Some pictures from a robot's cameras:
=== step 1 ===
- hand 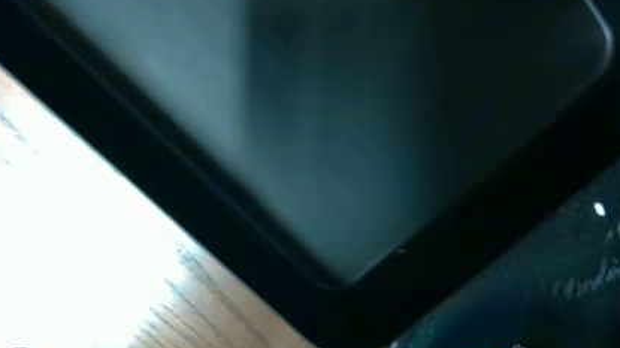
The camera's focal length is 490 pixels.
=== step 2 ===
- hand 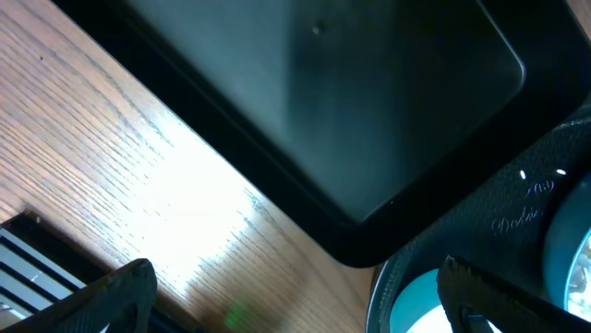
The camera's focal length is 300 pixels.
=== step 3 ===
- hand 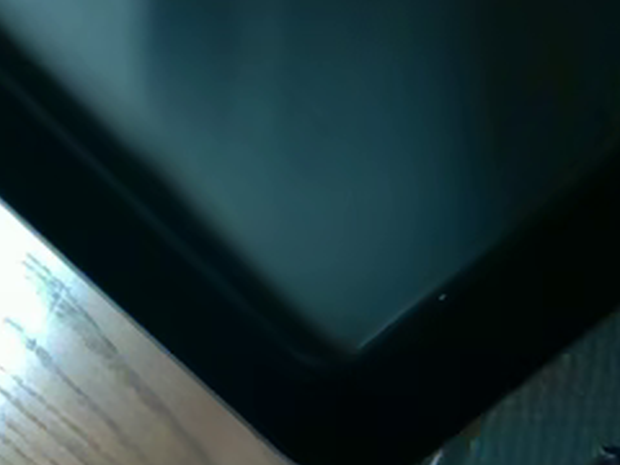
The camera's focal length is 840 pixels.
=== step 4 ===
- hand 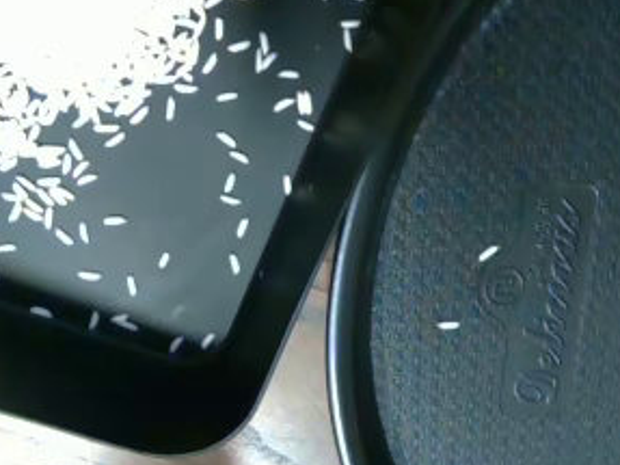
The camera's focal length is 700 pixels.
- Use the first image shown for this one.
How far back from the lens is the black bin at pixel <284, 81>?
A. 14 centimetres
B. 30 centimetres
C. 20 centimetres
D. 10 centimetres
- C
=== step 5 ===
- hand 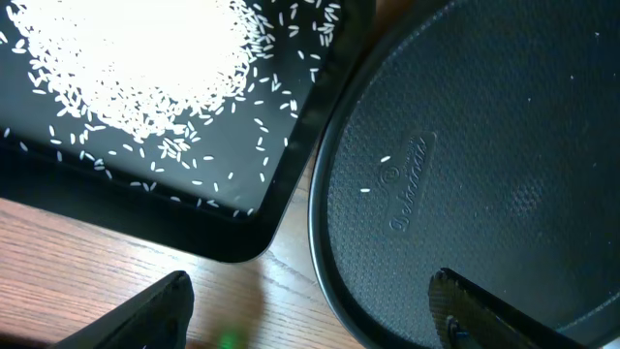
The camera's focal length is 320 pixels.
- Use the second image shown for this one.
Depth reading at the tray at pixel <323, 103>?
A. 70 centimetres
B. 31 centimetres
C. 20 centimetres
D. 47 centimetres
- C
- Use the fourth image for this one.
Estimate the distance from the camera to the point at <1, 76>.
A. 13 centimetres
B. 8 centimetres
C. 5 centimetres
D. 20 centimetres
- D
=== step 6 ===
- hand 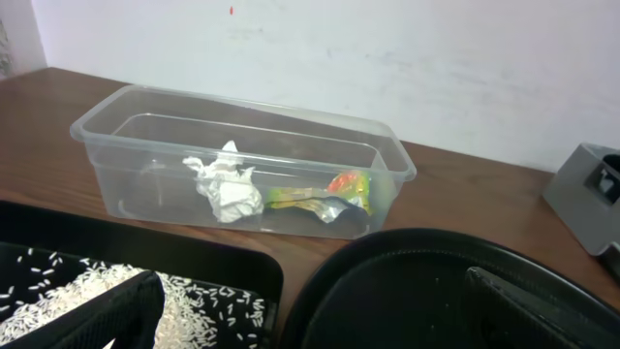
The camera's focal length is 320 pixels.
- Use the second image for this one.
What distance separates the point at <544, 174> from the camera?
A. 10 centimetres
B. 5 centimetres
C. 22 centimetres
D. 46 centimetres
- C
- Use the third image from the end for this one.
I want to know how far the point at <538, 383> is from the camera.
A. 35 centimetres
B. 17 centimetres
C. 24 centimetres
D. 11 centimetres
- C
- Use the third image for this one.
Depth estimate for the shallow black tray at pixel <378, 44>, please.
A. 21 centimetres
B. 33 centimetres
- A
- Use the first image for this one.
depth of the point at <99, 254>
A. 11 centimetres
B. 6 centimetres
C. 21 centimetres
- C
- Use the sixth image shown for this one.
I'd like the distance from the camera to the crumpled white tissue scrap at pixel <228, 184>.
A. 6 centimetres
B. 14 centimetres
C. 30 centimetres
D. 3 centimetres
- C
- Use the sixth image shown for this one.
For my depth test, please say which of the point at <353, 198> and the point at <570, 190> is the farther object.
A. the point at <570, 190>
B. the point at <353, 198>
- A
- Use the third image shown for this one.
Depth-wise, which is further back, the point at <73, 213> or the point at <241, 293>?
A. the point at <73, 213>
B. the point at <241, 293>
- B
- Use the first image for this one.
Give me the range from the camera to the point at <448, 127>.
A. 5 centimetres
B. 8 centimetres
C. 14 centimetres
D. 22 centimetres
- D
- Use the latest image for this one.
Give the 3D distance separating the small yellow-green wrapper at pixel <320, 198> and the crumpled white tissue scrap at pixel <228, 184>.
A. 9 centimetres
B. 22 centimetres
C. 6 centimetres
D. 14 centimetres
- A
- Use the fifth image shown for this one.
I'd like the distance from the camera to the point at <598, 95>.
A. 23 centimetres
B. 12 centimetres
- A
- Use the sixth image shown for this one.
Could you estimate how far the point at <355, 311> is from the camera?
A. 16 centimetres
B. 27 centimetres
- B
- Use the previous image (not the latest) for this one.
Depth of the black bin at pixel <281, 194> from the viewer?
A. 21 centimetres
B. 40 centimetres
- A
